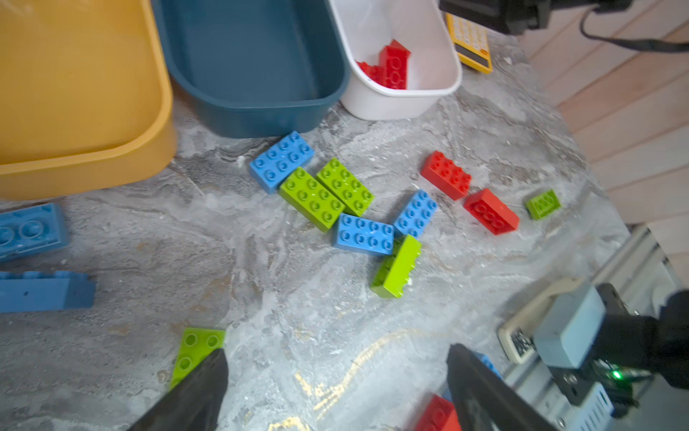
### If the image were rotated 180 degrees, which side of the red lego near (441, 172) would the green brick near (302, 190) be on, right or left?
A. left
B. right
B

### To nest the blue lego near (290, 153) onto the red lego near (441, 172), which horizontal direction must the blue lego near (290, 153) move as the camera sees it: right or left?
A. right
B. left
A

